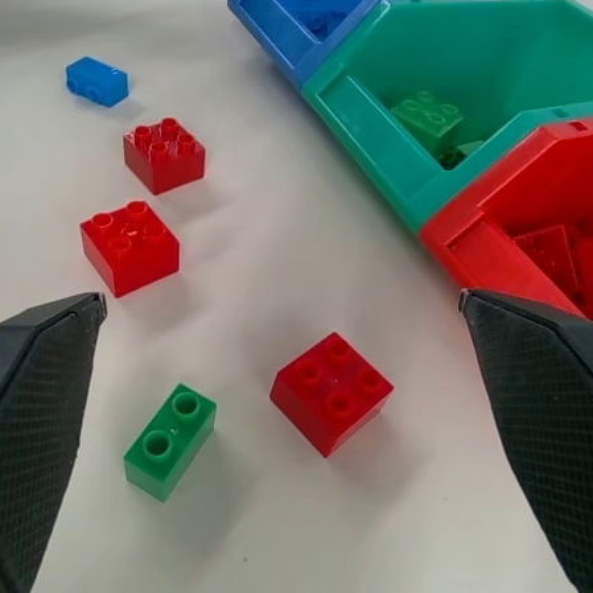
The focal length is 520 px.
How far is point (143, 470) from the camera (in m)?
0.157
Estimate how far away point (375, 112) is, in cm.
26.8
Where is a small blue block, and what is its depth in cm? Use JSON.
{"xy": [94, 81], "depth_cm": 30.7}
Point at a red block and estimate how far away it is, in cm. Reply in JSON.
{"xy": [329, 391], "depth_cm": 18.1}
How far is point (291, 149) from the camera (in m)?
0.314
